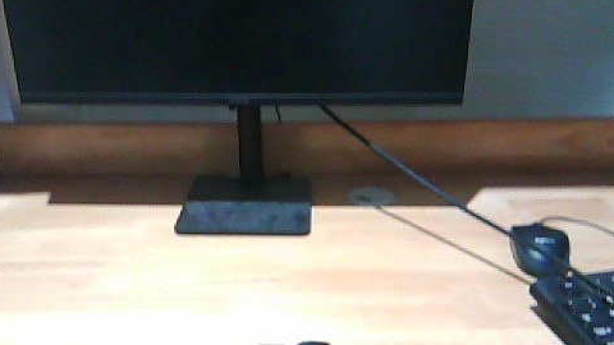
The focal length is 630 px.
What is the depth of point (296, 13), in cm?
74.2
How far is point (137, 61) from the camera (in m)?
0.767
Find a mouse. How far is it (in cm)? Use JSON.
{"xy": [551, 240], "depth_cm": 72.3}
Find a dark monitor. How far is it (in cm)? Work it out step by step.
Location: (244, 28)
Opposite edges: (18, 89), (463, 89)
Size in the image = 463 - 18 = 445 px
Real size: about 53.9 cm
Distance = focal length * real size / size in the image = 630 * 53.9 / 445 = 76.3 cm
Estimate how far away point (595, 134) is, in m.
0.970
